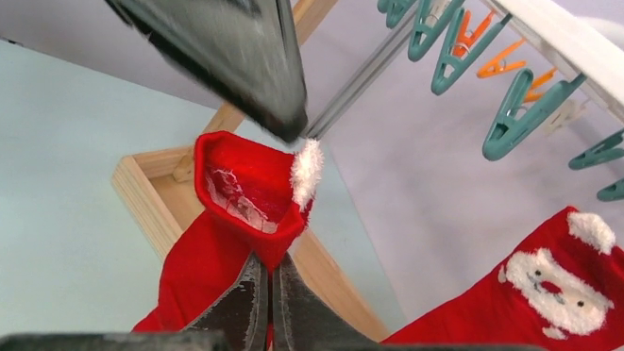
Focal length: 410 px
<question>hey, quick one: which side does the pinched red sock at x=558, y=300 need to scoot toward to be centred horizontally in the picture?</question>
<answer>Left.</answer>
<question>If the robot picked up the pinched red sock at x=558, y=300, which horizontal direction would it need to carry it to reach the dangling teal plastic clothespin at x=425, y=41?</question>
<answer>Left.</answer>
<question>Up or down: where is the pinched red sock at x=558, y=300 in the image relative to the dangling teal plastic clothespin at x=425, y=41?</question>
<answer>Down.</answer>
